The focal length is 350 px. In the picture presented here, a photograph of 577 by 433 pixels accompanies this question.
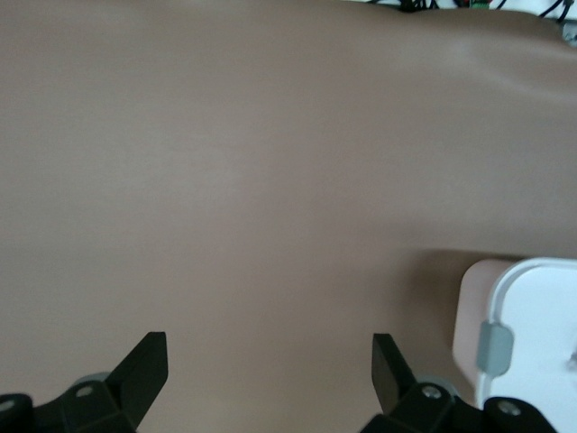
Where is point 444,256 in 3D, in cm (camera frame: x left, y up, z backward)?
(-25.7, -6.1, -58.2)

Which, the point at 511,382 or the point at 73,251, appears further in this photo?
the point at 73,251

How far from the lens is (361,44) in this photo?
1.851ft

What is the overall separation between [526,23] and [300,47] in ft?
1.199

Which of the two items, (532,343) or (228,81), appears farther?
(228,81)

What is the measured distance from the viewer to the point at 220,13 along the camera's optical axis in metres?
0.564

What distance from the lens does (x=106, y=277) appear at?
593 millimetres

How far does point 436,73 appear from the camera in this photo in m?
0.565

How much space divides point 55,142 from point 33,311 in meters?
0.292

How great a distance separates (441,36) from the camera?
56.2cm

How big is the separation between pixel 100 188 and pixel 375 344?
0.576 metres

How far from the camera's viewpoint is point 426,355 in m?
0.593

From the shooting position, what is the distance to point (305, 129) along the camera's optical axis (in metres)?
0.574

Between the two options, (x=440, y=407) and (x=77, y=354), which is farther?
(x=77, y=354)

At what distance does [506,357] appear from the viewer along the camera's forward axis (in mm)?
431

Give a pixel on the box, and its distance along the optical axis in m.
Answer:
(532, 335), 0.432 m

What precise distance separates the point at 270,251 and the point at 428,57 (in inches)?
16.09

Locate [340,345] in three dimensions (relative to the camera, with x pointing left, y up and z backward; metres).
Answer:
(-0.083, -0.212, -0.594)
